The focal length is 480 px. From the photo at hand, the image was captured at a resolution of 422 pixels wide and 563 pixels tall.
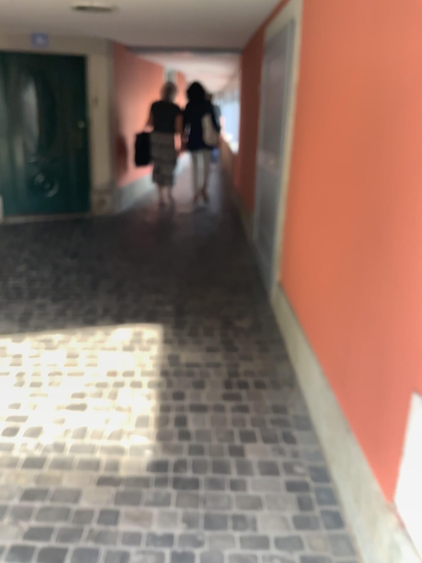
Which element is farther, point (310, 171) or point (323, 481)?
point (310, 171)

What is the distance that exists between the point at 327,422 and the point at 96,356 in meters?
1.37

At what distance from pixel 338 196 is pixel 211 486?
4.31ft

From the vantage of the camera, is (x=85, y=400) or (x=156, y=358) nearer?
(x=85, y=400)

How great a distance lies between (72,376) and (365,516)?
5.30 ft

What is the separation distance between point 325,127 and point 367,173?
2.24 ft

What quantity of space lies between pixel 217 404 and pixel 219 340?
663 millimetres

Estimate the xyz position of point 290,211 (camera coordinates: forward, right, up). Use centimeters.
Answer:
(313, 52, 42)

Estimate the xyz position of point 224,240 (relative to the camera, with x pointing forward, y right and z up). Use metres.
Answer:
(5.00, 0.15, 0.37)

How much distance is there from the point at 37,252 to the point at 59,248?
0.70 feet

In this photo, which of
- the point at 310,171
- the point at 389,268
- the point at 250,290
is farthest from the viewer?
the point at 250,290

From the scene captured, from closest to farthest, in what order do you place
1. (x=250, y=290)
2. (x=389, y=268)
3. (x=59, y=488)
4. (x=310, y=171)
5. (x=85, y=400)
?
(x=389, y=268) → (x=59, y=488) → (x=85, y=400) → (x=310, y=171) → (x=250, y=290)

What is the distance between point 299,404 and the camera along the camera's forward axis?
2404 millimetres

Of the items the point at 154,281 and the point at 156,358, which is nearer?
the point at 156,358

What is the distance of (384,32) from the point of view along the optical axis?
1.59 m

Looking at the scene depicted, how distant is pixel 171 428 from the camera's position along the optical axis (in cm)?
220

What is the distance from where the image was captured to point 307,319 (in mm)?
2602

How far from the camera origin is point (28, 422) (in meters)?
2.20

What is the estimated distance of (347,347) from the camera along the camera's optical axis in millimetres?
1909

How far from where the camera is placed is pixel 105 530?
1.68 m

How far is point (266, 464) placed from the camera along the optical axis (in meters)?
2.01

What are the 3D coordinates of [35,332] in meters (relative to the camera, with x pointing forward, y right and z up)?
(3.04, -1.11, -0.36)

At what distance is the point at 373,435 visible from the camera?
5.17 feet
